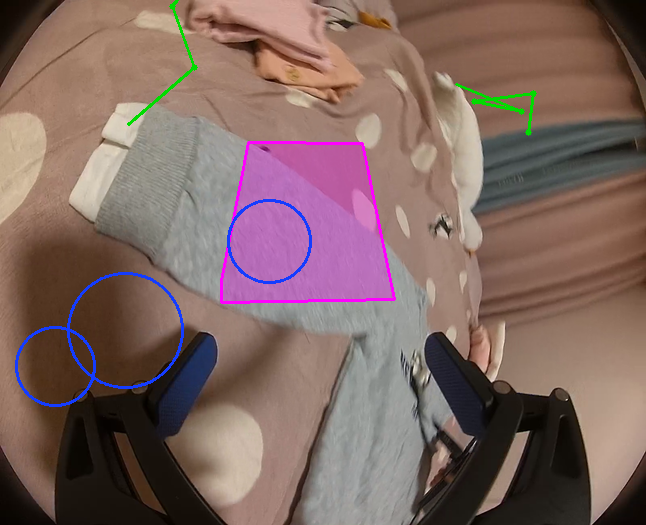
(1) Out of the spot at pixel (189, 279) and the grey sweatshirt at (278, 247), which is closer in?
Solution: spot at pixel (189, 279)
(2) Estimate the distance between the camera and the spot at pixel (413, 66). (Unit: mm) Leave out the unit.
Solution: 390
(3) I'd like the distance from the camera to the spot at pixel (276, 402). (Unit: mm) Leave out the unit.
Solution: 156
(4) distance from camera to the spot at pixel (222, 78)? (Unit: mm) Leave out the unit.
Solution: 165
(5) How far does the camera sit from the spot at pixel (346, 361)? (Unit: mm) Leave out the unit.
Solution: 234
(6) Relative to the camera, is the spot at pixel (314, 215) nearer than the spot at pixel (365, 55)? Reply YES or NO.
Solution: YES.
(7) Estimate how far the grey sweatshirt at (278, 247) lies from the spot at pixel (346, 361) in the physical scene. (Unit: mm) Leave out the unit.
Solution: 133
